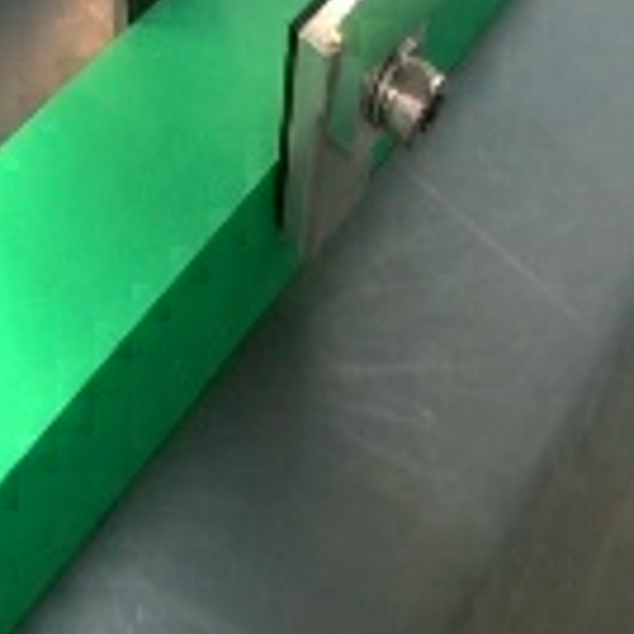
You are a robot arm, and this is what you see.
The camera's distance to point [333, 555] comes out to 13.8 cm.
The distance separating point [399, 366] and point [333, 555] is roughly 3.4 cm.
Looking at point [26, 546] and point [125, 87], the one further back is point [125, 87].
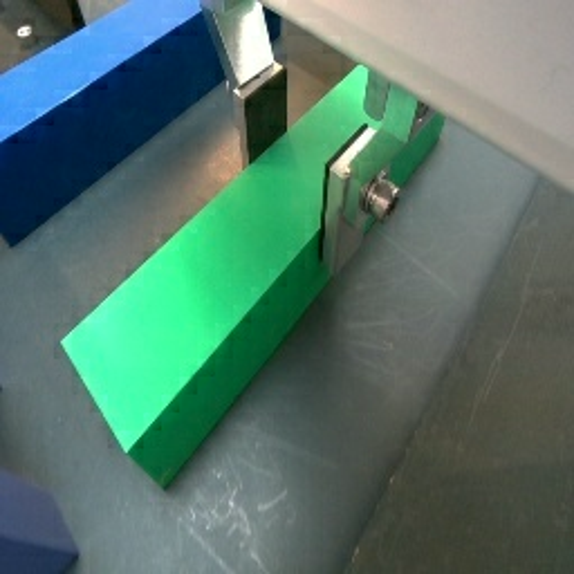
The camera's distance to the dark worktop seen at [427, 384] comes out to 14.0 cm.
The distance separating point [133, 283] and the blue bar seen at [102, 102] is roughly 8.7 cm.
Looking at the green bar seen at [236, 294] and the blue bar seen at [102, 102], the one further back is the blue bar.
